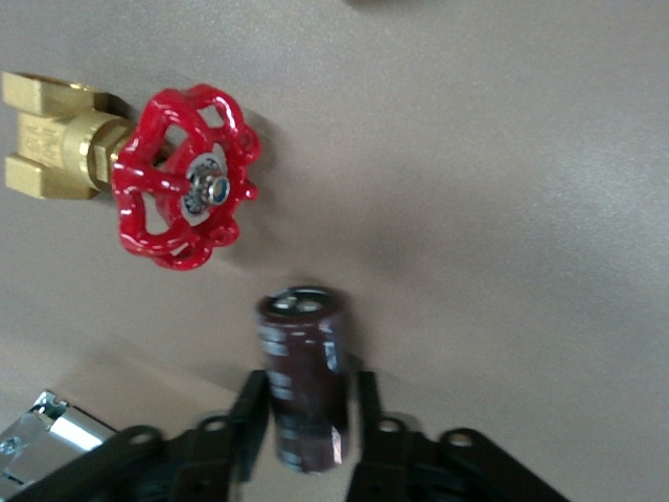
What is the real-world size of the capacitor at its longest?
6.6 centimetres
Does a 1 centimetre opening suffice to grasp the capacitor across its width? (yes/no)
no
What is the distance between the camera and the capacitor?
12.9 centimetres
